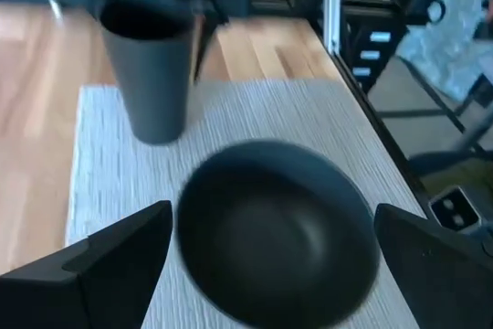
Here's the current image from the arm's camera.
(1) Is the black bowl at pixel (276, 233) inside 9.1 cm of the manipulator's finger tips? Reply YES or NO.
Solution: NO
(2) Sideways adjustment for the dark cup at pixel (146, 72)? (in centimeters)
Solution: 9.8 to the left
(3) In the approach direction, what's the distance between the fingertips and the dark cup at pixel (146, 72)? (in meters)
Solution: 0.156
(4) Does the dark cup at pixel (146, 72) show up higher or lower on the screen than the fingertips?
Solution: higher
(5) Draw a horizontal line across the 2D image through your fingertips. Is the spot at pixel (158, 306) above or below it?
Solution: below
